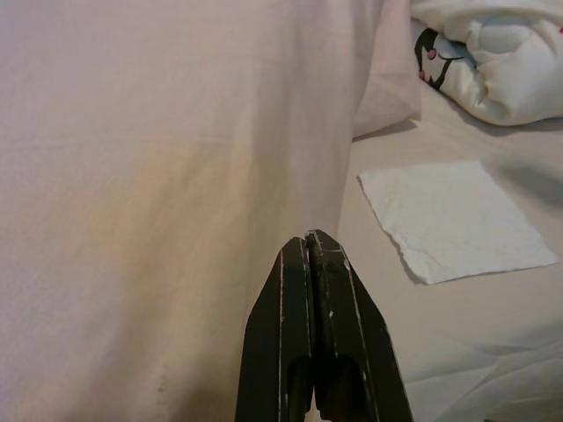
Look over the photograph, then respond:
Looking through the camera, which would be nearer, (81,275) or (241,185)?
(81,275)

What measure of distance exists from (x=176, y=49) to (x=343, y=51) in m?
0.104

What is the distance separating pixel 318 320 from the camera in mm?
75

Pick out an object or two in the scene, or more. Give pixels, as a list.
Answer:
- napkin (454, 220)

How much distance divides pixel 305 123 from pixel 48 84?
113 millimetres

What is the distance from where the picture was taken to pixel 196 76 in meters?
0.159

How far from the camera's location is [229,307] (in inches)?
4.98

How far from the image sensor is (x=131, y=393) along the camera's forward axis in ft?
0.334

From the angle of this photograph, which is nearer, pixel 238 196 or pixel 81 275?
pixel 81 275

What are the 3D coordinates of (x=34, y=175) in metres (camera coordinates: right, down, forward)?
(-0.083, -0.012, 0.120)

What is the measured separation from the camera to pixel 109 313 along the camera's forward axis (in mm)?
108

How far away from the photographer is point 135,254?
0.387ft

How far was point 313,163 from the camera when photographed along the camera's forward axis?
19.2cm

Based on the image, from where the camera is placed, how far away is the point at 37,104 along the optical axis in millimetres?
133

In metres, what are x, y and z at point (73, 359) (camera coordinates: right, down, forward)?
(-0.058, 0.040, 0.100)

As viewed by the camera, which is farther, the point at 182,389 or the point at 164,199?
the point at 164,199

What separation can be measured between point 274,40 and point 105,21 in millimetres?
78

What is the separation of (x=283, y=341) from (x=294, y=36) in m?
0.172
